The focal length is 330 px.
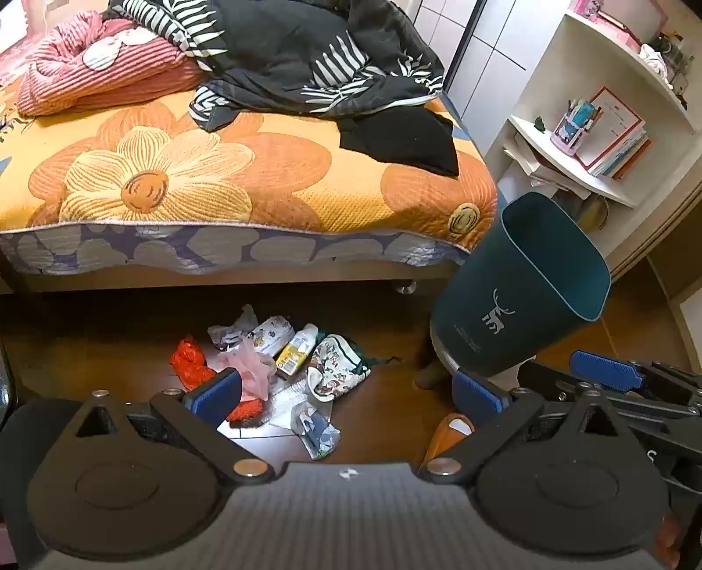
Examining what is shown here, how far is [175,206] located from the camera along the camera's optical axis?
1.383ft

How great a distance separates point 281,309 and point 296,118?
44.3cm

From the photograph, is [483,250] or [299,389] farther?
[299,389]

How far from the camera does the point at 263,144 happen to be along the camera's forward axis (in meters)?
0.500

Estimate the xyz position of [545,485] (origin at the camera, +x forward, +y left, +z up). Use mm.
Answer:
(46, -38, -37)

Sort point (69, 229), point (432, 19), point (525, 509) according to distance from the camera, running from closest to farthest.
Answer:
point (525, 509) < point (69, 229) < point (432, 19)

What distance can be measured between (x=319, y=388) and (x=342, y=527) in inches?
25.05

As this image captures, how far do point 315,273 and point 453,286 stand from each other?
261mm

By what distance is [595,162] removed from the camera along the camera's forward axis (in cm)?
74.0

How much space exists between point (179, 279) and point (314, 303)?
0.351m

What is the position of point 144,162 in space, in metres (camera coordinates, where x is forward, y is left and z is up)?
(0.428, 0.329, 0.210)

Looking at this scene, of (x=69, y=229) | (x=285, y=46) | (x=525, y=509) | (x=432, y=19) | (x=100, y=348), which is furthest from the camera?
(x=432, y=19)

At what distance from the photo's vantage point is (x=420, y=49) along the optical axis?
56.7 centimetres

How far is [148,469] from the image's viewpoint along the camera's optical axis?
0.164ft

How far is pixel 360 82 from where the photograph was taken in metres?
0.564

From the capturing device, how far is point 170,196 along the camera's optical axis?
41.9 centimetres

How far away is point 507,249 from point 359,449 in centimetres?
51.1

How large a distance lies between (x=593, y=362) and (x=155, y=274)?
63.0cm

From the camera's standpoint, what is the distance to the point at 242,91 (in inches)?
21.02

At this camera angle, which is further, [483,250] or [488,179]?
[488,179]

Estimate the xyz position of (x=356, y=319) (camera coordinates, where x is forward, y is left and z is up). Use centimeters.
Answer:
(82.0, -2.4, -7.0)

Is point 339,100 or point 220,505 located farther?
point 339,100

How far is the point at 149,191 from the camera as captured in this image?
1.349 feet
